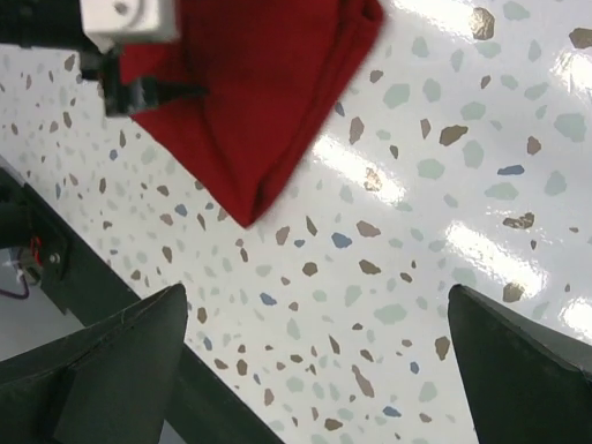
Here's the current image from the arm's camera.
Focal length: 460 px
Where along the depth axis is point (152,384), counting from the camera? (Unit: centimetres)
11.9 centimetres
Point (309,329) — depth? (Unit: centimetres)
40.5 centimetres
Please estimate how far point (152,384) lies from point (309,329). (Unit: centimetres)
29.6 centimetres
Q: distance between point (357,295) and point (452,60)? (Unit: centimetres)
19.0 centimetres
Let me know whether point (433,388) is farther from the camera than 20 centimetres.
yes
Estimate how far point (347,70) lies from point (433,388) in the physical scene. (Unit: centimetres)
25.2 centimetres
